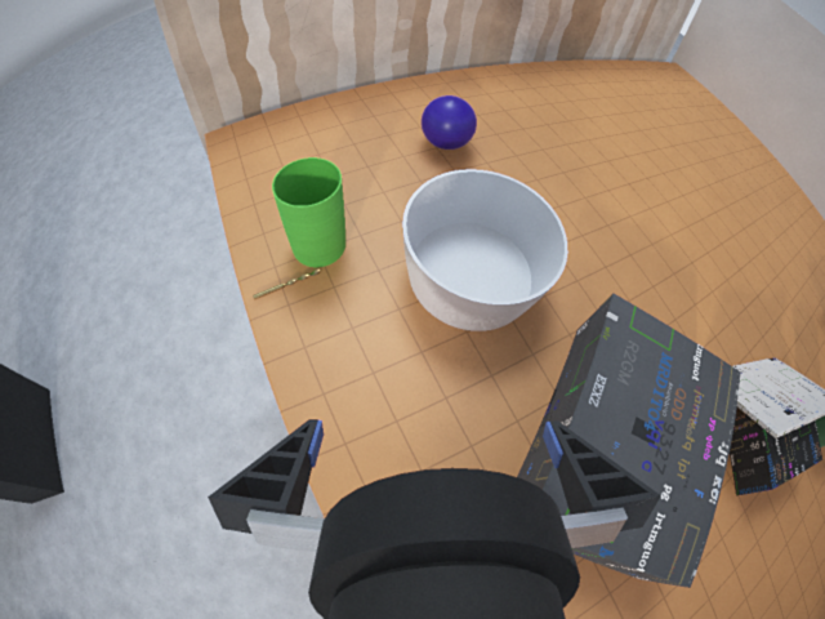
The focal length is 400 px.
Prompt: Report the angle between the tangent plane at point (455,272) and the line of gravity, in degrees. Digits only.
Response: 90

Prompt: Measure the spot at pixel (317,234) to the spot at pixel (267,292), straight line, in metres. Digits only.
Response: 0.065

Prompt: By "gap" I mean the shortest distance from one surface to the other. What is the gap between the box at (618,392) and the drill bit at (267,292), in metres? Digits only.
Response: 0.204

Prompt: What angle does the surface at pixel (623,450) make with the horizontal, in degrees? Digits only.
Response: 0

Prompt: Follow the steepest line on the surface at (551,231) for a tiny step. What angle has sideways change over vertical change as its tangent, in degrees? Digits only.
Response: 5

